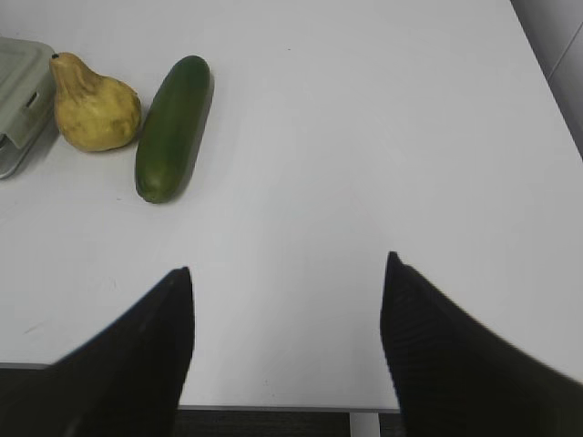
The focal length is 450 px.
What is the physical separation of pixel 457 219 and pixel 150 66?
36.1 cm

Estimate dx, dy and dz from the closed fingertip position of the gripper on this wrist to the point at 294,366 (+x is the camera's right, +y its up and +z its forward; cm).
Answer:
(0.2, -9.1, 19.6)

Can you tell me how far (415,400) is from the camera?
98mm

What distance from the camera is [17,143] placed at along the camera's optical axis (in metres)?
0.38

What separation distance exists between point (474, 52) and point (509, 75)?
5.1 cm

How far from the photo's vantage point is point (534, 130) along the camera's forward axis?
1.503ft

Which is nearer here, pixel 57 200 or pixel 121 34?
pixel 57 200

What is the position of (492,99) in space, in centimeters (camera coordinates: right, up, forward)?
(21.3, 11.0, 48.3)

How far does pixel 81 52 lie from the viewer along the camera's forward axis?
51.0cm

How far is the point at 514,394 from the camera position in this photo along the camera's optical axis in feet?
0.21

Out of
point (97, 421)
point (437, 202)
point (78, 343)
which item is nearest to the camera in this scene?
point (97, 421)

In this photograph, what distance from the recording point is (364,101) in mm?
477

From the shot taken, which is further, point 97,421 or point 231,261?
point 231,261

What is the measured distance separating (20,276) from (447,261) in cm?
33.9

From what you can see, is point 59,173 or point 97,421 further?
point 59,173

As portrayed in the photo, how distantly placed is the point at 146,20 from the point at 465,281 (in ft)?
1.53

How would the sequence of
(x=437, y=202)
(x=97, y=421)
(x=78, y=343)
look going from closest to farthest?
1. (x=97, y=421)
2. (x=78, y=343)
3. (x=437, y=202)

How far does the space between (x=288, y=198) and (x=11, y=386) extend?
0.25 m

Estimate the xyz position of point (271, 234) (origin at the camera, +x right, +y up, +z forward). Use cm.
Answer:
(-1.8, -2.8, 37.9)

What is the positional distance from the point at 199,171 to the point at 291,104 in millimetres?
127

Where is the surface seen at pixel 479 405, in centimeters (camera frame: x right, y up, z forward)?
(2.8, -3.1, 6.8)

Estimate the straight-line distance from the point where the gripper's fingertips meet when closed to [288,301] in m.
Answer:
0.23

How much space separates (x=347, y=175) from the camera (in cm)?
41.8

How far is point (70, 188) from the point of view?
400mm

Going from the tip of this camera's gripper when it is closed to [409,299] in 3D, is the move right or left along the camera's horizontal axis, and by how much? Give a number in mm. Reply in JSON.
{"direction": "right", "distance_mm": 27}

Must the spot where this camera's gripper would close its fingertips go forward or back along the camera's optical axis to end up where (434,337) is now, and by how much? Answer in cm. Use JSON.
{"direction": "back", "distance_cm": 3.5}

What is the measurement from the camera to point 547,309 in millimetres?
345
